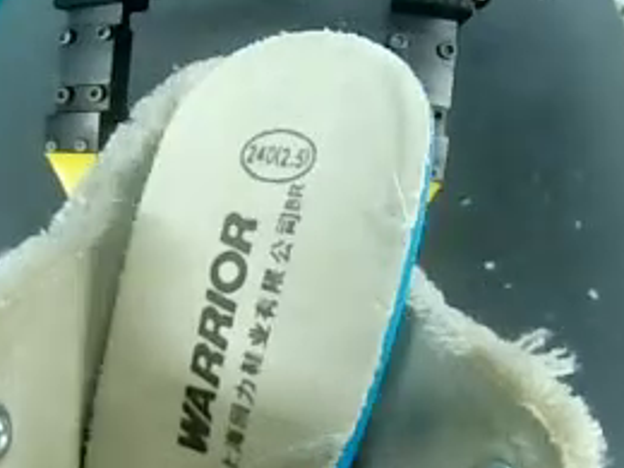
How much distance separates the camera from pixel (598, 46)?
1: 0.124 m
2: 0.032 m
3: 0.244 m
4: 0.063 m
3
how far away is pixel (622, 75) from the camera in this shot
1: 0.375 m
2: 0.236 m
2
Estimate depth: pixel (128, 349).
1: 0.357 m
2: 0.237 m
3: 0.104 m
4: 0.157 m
3
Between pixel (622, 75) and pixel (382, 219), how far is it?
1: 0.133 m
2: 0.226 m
2
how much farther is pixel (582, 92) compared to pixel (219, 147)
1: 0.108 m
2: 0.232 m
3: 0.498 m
1
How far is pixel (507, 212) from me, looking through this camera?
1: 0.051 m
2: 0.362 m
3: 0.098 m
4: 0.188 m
4
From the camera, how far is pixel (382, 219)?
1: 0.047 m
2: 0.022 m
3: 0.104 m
3
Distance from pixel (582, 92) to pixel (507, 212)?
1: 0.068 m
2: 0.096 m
2
